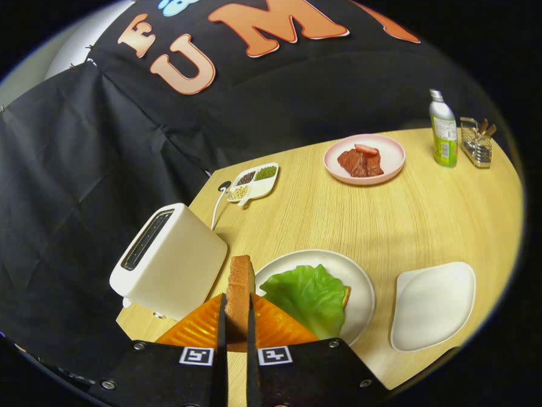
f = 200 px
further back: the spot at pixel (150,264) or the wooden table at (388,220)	the wooden table at (388,220)
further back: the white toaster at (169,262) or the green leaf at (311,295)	the white toaster
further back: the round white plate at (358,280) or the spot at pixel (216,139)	the spot at pixel (216,139)
